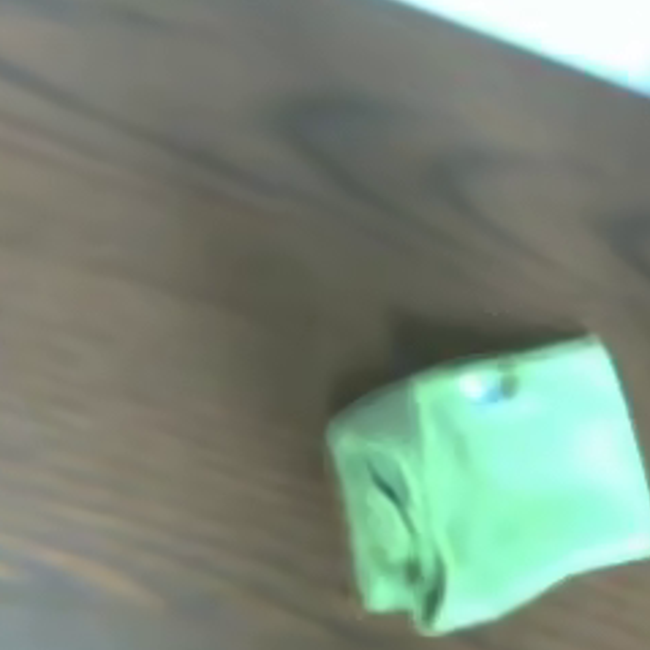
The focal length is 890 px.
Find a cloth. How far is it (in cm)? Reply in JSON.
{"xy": [485, 455], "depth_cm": 39.5}
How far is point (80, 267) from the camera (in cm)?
39.7
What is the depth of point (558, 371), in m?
0.424
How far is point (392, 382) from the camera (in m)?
0.437
